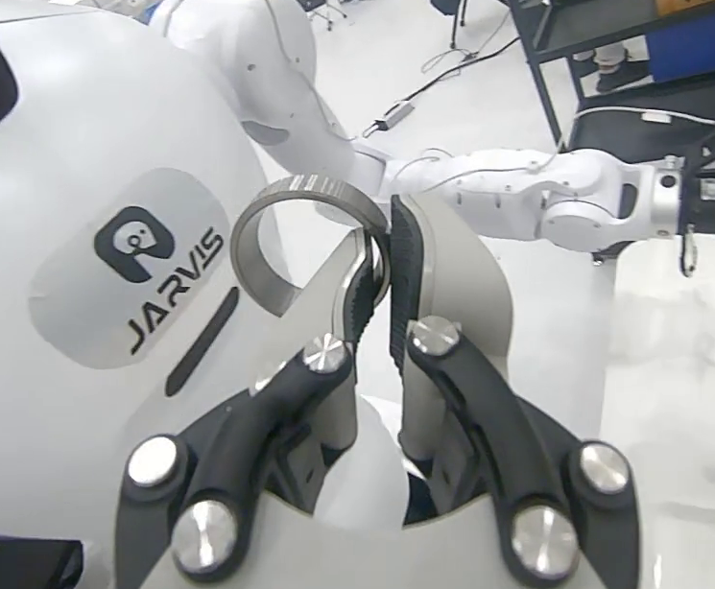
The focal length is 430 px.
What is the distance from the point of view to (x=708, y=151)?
1.189 ft

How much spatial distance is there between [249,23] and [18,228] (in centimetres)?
26.0

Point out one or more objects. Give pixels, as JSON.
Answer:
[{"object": "metal ring", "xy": [261, 276]}]

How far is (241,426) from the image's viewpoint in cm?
7.7

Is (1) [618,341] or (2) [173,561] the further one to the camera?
(1) [618,341]

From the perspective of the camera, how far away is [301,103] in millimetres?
435

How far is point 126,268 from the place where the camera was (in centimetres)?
26.4

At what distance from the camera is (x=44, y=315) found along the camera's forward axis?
244mm

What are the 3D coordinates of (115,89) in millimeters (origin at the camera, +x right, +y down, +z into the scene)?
(-153, -131, 264)

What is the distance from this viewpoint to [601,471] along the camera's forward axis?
0.227ft

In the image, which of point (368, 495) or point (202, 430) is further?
point (368, 495)

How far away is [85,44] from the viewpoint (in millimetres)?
265

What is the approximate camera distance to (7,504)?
271mm

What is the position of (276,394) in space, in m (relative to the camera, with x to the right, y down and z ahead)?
(-0.014, 0.017, 0.082)

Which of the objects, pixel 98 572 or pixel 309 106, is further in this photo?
pixel 98 572

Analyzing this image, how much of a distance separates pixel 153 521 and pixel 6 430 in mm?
234

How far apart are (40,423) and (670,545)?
1.659ft

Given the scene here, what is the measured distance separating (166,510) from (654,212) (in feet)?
1.570
